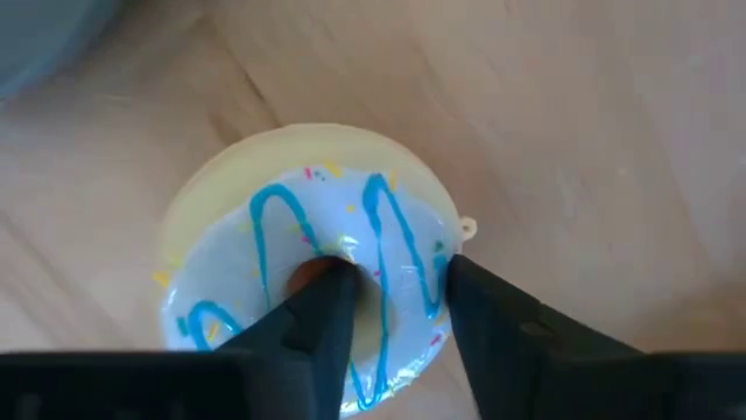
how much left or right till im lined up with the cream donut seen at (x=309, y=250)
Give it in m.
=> 0.025 m to the left.
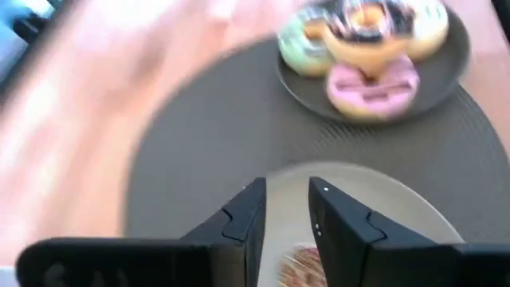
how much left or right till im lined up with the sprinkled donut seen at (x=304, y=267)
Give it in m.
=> 0.026 m to the right.
